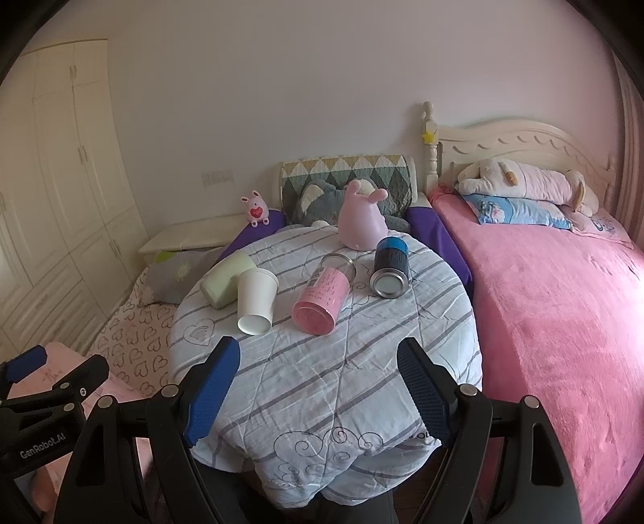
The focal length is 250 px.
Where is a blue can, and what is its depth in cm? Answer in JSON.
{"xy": [389, 266], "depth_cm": 38.7}
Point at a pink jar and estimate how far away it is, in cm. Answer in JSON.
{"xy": [322, 296], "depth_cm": 35.2}
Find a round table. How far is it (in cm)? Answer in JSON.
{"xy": [282, 395], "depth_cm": 28.9}
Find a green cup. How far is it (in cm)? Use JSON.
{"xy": [226, 278], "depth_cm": 42.8}
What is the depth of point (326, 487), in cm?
29.5
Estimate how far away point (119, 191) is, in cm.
149.3
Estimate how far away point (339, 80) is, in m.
1.019
